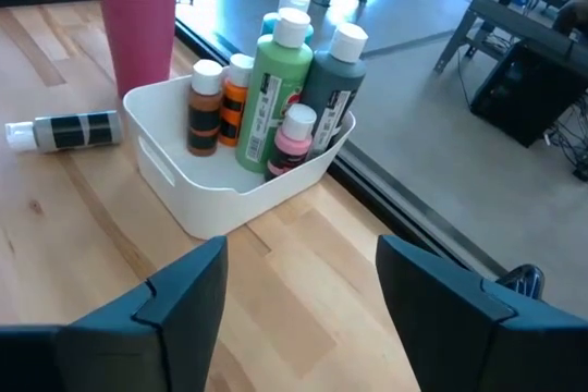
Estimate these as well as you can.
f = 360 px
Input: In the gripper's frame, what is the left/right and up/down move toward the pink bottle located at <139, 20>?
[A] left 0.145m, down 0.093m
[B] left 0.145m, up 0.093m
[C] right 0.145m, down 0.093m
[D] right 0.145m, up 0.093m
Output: [B]
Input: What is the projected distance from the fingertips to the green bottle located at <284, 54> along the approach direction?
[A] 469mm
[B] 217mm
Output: [B]
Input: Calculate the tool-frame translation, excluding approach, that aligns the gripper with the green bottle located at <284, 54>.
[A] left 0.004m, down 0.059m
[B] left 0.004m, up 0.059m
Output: [B]
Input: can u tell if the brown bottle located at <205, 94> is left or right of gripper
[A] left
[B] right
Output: [A]
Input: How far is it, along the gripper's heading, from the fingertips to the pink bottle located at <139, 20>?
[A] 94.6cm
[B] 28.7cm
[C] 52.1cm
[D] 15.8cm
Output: [B]
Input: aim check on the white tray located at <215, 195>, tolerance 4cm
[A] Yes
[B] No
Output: [B]
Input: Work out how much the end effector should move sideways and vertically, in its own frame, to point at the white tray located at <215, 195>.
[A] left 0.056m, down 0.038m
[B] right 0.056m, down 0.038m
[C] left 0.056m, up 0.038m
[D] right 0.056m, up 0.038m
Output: [A]
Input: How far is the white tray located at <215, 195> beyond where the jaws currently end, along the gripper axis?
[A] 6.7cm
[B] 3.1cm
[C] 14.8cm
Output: [C]
